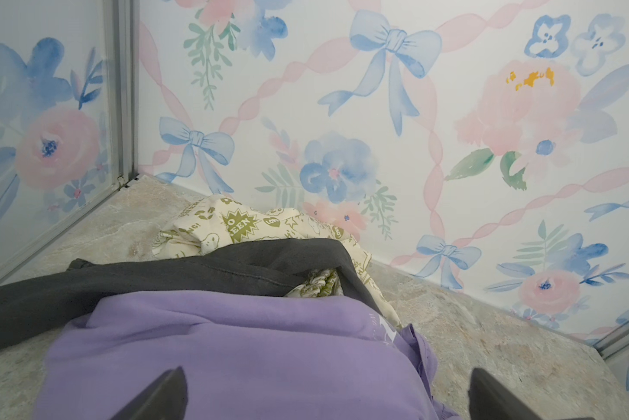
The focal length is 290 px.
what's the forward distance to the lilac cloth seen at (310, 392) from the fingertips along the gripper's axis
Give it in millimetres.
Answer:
Still 92 mm.
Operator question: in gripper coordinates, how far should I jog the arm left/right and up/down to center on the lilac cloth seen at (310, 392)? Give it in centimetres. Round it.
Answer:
Move the gripper 1 cm to the left and 14 cm down.
